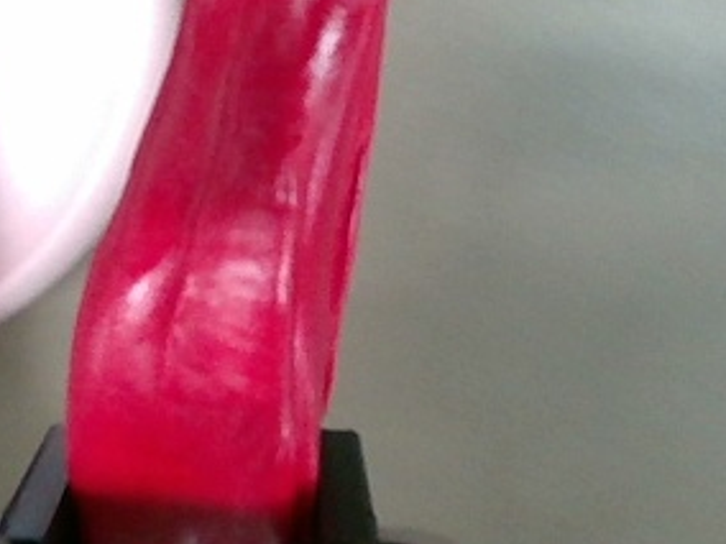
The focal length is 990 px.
depth of the surface at 532,399
(in centimetres) Reply in plain English.
Answer:
It's 31.6 centimeters away.
Looking at this photo, what's the depth of the surface at 717,136 (centimetres)? Reply in plain English.
Answer:
It's roughly 30.5 centimeters from the lens.
The surface at 221,333 and the surface at 402,261: which one is nearer to the camera? Reply in plain English.
Answer:
The surface at 221,333 is closer to the camera.
